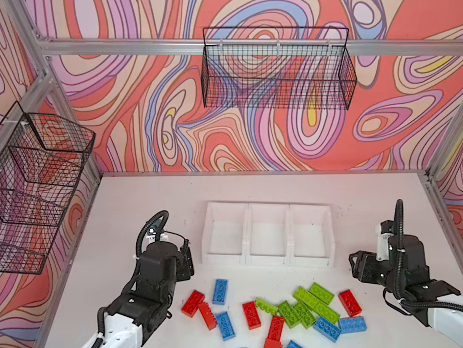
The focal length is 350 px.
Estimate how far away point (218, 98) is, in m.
1.074
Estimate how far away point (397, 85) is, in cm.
105.4
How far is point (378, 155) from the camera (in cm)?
124.6
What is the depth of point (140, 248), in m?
0.618
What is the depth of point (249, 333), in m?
0.877
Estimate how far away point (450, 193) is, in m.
1.196
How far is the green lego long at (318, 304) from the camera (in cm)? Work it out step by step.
Actual span: about 13.1 cm
Edges: (297, 289), (339, 320)
Apparent span = sqrt((339 - 297)^2 + (320 - 289)^2) = 52 px
Depth = focal length * actual span / apparent span = 350 * 13.1 / 52 = 88.2 cm
